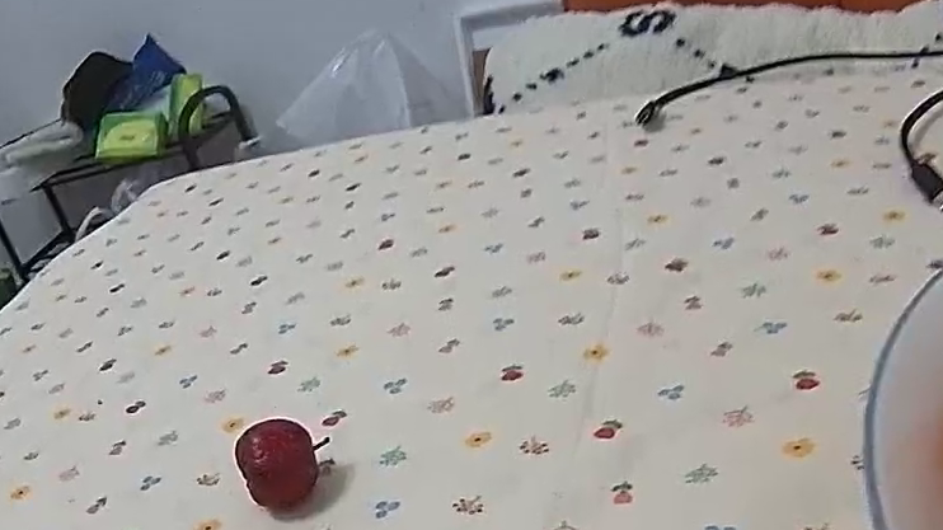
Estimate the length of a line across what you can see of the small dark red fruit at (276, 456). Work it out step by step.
Real span ≈ 2.4 cm
Edge pixels: (261, 422), (298, 505)
Apparent span = √((298 - 261)² + (505 - 422)²) = 91 px
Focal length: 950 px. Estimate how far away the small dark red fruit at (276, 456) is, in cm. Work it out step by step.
Distance = focal length × real span / apparent span = 950 × 2.4 / 91 = 25.1 cm
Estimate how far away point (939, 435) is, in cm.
16.8
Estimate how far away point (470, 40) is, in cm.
161.3
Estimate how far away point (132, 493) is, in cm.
28.8
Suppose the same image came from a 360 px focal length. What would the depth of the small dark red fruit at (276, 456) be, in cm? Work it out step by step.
Distance = focal length × real span / apparent span = 360 × 2.4 / 91 = 9.5 cm
